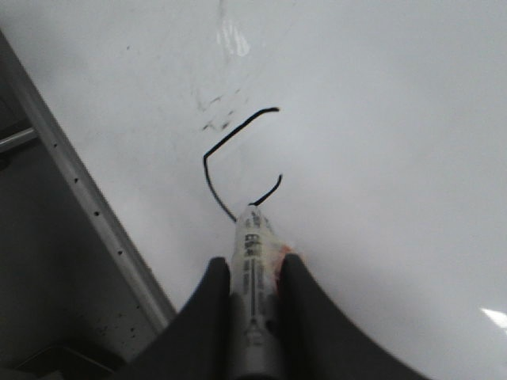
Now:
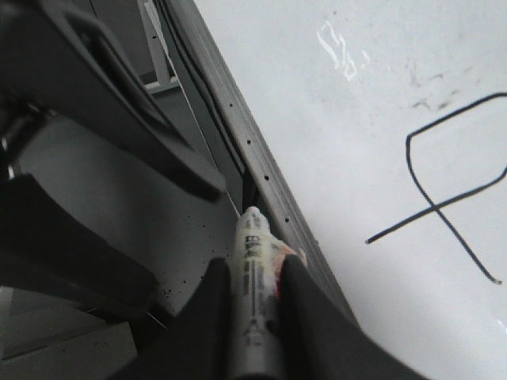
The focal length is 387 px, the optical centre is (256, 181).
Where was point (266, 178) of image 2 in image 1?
[96, 214]
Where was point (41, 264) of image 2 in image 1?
moved
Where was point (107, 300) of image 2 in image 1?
moved
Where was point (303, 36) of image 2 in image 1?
[106, 72]
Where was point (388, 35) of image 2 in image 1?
[173, 65]
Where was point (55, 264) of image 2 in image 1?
moved
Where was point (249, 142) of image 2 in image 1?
[76, 180]
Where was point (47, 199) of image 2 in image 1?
moved
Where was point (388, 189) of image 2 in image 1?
[197, 208]
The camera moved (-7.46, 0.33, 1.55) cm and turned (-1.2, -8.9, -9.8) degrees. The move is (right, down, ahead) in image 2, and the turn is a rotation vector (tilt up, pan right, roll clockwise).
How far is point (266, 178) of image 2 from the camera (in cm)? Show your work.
Same point in image 1: (96, 214)
Lens distortion: small
Without the rotation = (96, 214) rotated by (1.2, 8.9, 9.8) degrees = (160, 183)
Disparity in x = 160 − 266 = -106 px
Pixels from centre = 160 − 256 = -96 px
Depth = (focal length × move right − pixels from centre × move ahead) ÷ disparity = (387 × (-7.46) − (-96) × 1.55) ÷ (-106) = (-2887.02 − (-148.8)) ÷ (-106) = -2738.22 ÷ (-106) = 25.8 cm
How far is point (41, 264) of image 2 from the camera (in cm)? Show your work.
Same point in image 1: it moved, so can't triangulate
Estimated depth ≈ 11.6 cm
